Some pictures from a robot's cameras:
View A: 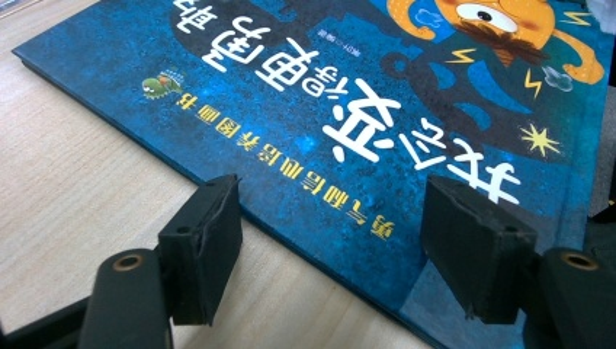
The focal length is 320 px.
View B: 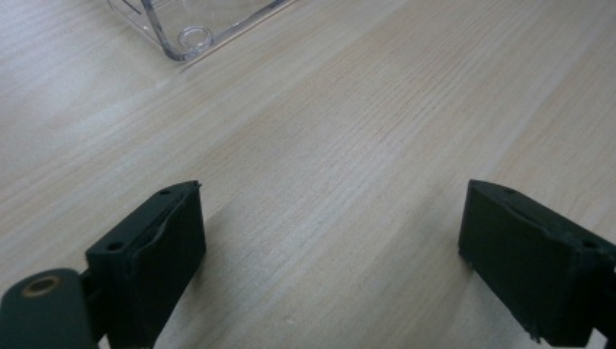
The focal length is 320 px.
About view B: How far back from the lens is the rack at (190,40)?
about 6.2 in

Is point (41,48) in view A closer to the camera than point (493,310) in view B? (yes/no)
no

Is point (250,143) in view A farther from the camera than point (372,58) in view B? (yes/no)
no

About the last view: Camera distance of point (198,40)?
about 6.2 in

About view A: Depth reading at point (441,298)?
about 3.7 in

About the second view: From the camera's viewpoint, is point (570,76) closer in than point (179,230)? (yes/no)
no

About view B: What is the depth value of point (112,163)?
about 4.8 in

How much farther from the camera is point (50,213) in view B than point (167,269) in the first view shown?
1.8 in

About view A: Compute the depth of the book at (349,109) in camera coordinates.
about 5.3 in

